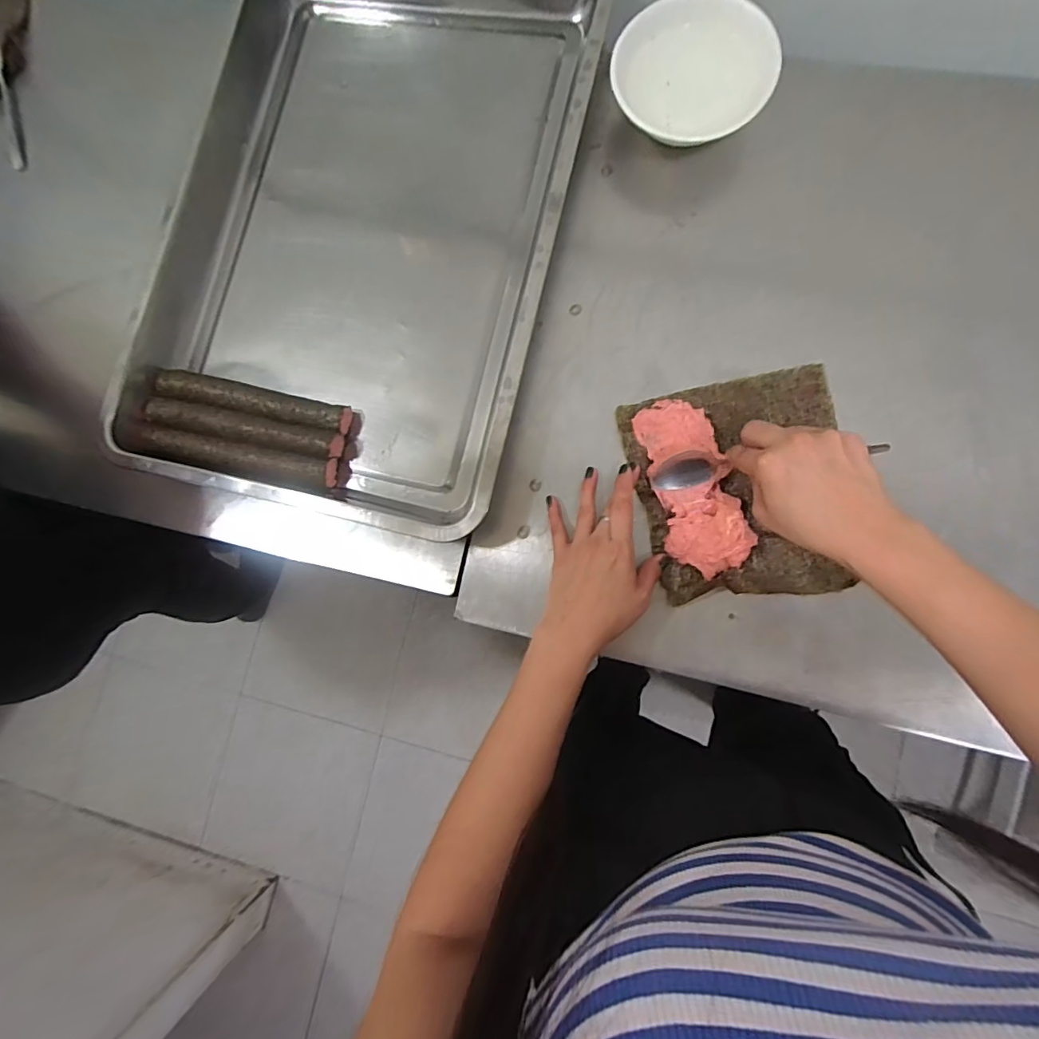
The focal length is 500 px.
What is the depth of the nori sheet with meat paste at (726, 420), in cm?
43.6
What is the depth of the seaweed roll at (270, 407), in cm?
49.0
